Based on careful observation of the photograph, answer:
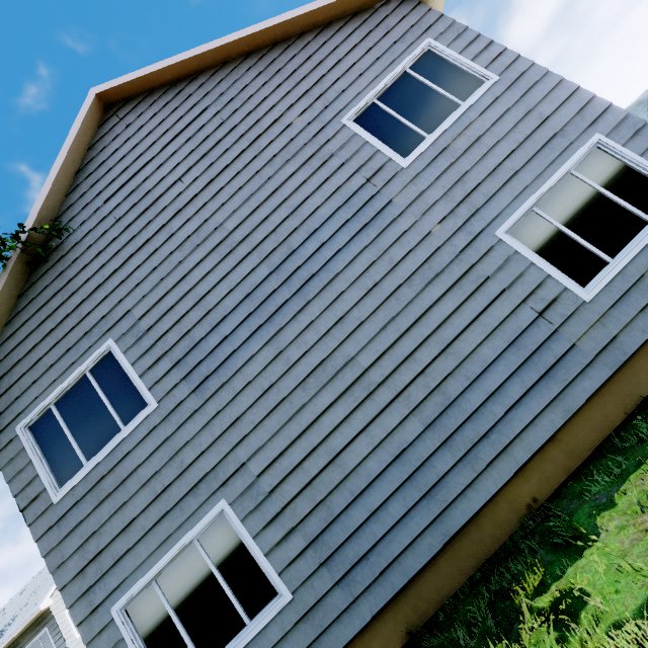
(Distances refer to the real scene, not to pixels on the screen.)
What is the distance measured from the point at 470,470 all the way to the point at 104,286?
19.7ft

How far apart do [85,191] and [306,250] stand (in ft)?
14.3

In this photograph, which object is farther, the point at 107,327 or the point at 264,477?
the point at 107,327

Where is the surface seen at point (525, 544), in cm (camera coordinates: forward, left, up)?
(324, -202, -220)

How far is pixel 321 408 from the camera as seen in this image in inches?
167

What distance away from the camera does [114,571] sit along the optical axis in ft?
13.9

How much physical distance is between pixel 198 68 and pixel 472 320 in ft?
21.4

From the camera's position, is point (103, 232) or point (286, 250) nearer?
point (286, 250)

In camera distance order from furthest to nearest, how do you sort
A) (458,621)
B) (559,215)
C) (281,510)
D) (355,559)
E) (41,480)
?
(41,480)
(559,215)
(281,510)
(355,559)
(458,621)

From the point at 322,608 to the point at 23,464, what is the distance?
474 cm

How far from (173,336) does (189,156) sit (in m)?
3.17

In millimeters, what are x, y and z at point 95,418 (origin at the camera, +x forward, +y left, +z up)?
(4855, 3422, -1419)

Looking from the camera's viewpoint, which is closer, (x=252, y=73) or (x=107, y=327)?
(x=107, y=327)

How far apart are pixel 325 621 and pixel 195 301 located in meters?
4.40

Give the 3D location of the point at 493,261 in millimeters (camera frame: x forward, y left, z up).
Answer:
(4281, -2241, 823)

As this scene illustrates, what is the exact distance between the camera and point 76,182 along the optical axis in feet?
19.4

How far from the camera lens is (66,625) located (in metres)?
16.0

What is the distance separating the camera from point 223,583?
4012 mm

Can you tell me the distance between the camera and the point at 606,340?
383cm

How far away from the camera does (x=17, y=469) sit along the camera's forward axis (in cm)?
483

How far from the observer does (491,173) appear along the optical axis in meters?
4.57

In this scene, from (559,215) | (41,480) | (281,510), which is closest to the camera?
(281,510)

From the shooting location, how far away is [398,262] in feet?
14.8
